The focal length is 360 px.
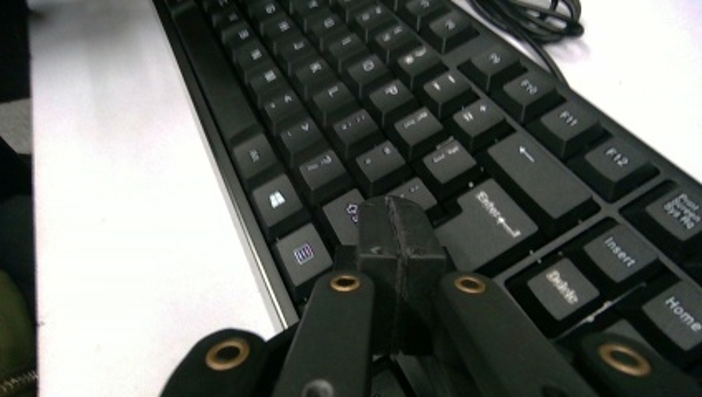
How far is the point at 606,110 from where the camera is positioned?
0.142 meters

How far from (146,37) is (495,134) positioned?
22.5cm

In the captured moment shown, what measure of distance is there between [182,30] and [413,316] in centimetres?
20.1

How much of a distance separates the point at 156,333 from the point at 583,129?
16.2 cm

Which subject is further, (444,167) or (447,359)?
(444,167)

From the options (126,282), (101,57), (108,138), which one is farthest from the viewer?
(101,57)

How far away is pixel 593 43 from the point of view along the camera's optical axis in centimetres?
16.3

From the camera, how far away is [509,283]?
10.2 cm

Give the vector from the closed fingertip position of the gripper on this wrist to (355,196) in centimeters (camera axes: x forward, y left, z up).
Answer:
(1.2, 0.7, 0.7)

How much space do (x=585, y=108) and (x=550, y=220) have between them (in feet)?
0.155

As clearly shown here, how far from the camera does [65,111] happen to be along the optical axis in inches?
8.14

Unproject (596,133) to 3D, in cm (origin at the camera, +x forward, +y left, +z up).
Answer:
(11.7, -8.0, 2.1)

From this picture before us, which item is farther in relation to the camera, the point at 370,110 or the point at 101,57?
the point at 101,57

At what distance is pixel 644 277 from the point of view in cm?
9.5

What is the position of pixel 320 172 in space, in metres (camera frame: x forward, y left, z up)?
(0.130, 0.011, 0.009)

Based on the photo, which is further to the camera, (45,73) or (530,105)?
(45,73)

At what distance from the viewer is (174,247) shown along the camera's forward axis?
0.480 ft

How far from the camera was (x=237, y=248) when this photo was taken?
0.457 ft

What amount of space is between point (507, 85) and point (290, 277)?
4.05 inches

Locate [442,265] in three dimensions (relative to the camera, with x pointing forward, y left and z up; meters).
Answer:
(0.071, -0.018, -0.013)

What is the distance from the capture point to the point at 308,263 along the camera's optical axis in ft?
0.378

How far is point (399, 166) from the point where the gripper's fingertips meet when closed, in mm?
23

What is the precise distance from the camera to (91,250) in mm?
154

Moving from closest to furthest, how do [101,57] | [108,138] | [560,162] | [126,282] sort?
[560,162] < [126,282] < [108,138] < [101,57]

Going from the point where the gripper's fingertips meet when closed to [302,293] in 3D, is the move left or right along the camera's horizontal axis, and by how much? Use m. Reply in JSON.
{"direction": "left", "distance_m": 0.024}

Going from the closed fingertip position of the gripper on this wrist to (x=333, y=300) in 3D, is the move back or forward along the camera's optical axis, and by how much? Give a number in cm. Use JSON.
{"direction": "back", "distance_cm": 4.9}

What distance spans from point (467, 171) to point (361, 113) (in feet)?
0.153
